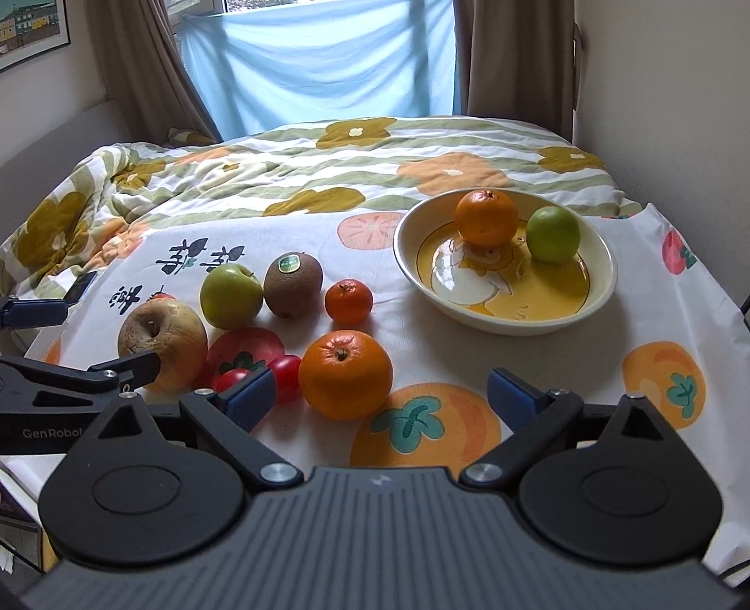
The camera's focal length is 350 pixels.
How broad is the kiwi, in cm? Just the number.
4.8

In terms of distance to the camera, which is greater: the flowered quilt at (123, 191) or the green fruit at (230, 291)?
flowered quilt

